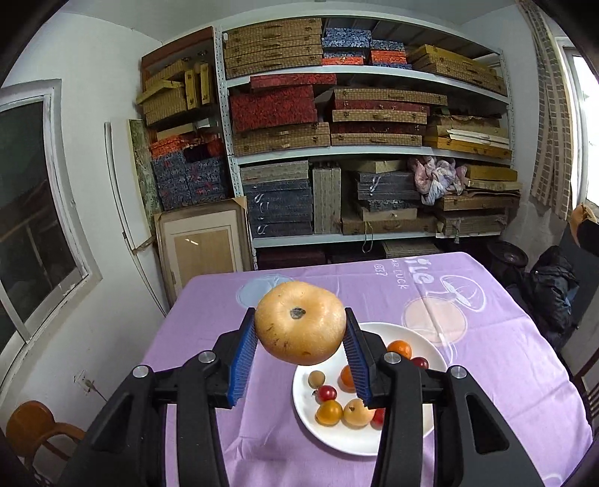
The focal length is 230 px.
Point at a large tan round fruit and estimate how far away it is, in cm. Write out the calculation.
Location: (300, 318)
Edges: (256, 308), (342, 337)
Size in the image = sqrt((342 - 256)^2 + (337 - 308)^2) = 91 px
Actual size: about 4.3 cm
Distance = focal length * actual size / size in the image = 230 * 4.3 / 91 = 10.9 cm
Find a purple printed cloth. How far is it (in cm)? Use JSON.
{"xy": [444, 296], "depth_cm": 48.9}
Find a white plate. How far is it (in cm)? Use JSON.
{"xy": [362, 442], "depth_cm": 23.6}
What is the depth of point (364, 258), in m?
1.434
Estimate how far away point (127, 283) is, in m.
1.102
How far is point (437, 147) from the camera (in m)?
1.015
